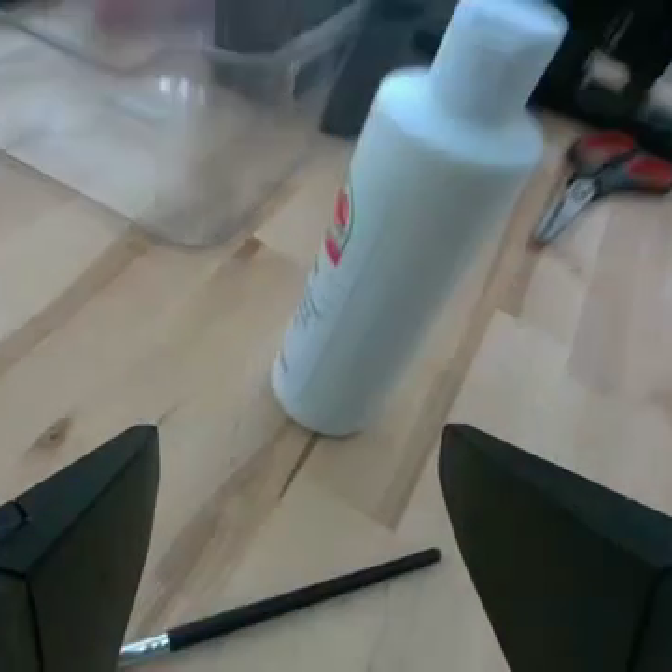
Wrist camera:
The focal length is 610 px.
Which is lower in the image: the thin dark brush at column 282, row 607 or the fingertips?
The thin dark brush at column 282, row 607 is lower in the image.
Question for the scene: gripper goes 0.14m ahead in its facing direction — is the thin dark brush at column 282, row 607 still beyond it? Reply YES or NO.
NO.
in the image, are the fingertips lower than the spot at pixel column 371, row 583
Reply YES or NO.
NO.
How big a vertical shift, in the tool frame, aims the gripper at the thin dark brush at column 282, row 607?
Estimate: 0.092m down.
